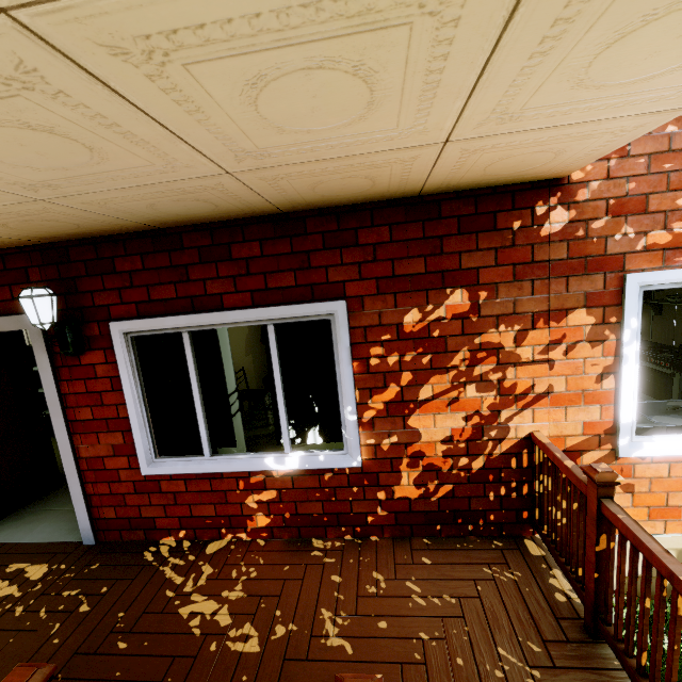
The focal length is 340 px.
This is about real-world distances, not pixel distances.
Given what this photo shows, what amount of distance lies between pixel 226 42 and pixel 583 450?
10.8ft

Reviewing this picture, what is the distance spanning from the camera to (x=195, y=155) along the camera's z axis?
4.49 ft

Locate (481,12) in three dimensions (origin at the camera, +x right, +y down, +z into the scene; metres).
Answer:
(0.31, -0.73, 0.76)

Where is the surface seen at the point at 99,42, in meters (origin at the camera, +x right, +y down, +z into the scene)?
(-0.52, -0.64, 0.73)

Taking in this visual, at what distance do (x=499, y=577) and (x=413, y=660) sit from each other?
893 millimetres

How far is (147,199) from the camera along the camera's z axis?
1909 millimetres

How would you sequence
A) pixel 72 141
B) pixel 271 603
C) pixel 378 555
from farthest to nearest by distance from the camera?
pixel 378 555 > pixel 271 603 > pixel 72 141

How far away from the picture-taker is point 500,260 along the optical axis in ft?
8.20

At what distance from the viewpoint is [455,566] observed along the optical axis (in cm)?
264

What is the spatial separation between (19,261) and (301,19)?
340 cm

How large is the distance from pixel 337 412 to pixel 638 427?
2.44 m

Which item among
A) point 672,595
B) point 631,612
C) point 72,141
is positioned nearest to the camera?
point 72,141

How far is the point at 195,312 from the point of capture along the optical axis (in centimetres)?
280

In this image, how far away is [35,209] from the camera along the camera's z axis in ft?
6.16

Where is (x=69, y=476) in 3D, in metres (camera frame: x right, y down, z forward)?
(-2.53, 1.27, 3.18)

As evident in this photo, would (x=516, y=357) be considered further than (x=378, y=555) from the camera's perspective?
No

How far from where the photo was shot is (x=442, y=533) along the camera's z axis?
2.94 meters

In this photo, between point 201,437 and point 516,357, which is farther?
point 201,437

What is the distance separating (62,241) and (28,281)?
1.63 ft

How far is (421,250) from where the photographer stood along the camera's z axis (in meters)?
2.54

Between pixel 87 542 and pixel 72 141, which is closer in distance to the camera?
pixel 72 141

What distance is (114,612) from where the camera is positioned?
8.34 ft

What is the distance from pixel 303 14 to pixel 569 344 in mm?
2668
